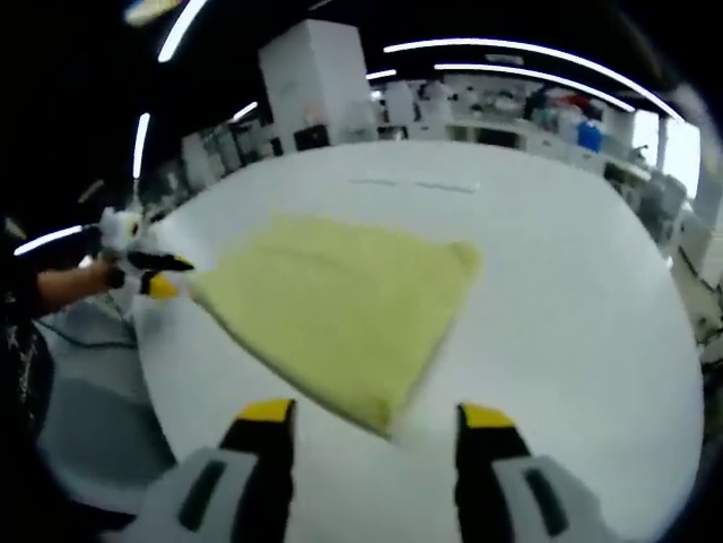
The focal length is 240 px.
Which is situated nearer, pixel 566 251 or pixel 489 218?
pixel 566 251

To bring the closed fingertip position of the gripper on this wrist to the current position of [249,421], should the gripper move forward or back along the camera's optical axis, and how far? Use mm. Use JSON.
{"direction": "back", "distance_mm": 48}

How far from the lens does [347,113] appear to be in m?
2.317

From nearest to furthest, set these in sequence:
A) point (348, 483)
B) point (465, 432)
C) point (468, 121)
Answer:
point (465, 432) → point (348, 483) → point (468, 121)

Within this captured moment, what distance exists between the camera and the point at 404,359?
0.177 meters

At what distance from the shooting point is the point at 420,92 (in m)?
2.828

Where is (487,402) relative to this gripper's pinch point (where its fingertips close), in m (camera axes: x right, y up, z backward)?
(0.071, -0.023, -0.012)

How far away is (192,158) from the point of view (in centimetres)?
339.6

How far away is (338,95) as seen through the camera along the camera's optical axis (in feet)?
6.902

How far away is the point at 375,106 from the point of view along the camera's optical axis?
2.060 m

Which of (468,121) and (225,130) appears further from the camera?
(225,130)

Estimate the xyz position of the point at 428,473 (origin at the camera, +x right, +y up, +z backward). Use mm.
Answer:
(36, -114, -113)

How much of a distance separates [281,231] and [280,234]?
0.038 ft

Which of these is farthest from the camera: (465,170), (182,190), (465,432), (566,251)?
(182,190)

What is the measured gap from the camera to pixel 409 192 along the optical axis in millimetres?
426

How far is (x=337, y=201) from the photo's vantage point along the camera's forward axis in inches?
17.56

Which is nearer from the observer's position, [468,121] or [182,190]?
[468,121]

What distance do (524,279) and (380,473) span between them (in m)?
0.226

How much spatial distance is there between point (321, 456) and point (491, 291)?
0.207 meters

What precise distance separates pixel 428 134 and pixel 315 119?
132.2 cm

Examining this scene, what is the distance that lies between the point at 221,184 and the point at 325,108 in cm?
171.6

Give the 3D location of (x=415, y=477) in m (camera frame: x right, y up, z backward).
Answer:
(0.028, -0.116, -0.113)

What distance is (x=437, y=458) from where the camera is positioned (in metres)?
0.120

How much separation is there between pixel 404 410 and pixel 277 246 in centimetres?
30.4

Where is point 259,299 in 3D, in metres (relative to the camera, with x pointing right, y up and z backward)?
(-0.134, -0.009, -0.263)

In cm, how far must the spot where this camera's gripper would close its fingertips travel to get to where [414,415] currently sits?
3.9

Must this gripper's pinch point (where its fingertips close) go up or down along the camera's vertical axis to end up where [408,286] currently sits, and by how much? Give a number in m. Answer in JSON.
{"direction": "up", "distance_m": 0.060}
